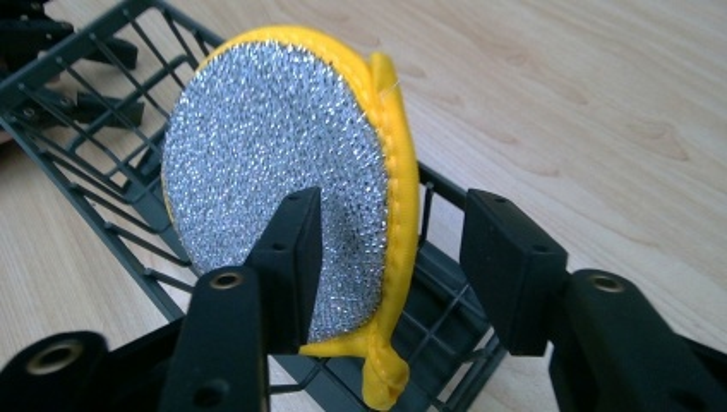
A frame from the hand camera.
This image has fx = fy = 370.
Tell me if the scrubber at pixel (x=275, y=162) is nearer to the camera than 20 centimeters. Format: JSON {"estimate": true}
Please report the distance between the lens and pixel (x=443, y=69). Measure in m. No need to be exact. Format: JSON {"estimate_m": 0.28}
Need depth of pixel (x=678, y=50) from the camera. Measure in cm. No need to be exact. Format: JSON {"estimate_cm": 26}
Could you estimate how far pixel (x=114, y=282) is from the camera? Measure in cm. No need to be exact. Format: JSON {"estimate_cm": 23}
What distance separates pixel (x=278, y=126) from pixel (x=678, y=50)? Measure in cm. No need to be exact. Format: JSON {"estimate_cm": 30}
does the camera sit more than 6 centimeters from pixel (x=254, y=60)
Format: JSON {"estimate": true}
